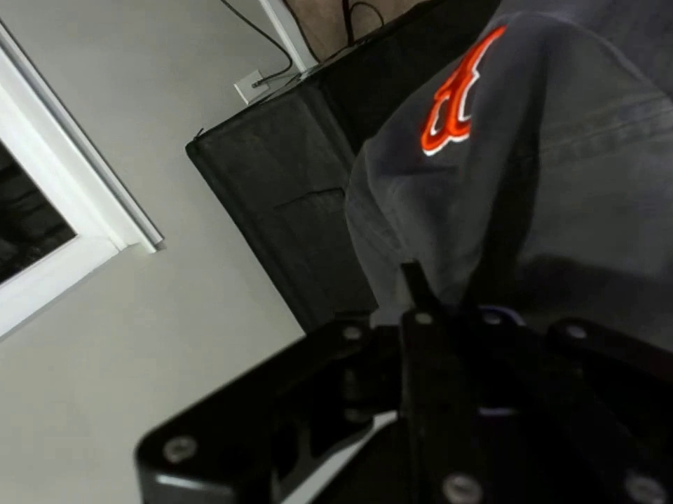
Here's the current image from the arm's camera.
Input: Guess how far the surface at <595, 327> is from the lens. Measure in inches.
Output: I'd say 4.7 in.
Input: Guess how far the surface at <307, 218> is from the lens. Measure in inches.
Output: I'd say 45.0 in.
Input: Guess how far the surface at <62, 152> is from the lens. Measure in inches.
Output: I'd say 47.1 in.
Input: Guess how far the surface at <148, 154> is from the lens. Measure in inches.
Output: I'd say 52.3 in.
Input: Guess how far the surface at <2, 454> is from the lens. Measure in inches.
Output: I'd say 41.2 in.
